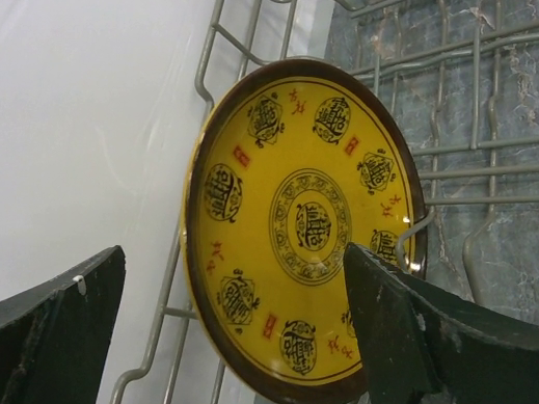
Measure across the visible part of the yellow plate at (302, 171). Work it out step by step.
Actual size ≈ 14.3 cm
Opposite edges: (243, 379), (345, 73)
Size in pixels = √((345 - 243)² + (379 - 73)²) = 323 px
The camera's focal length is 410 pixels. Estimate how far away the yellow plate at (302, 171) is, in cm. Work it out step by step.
Depth = focal length · actual size / size in pixels = 410 · 14.3 / 323 = 18.2 cm
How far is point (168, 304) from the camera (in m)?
0.243
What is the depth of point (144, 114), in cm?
24.7
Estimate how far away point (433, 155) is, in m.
0.237
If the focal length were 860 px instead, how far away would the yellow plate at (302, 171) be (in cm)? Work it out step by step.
Depth = focal length · actual size / size in pixels = 860 · 14.3 / 323 = 38.1 cm
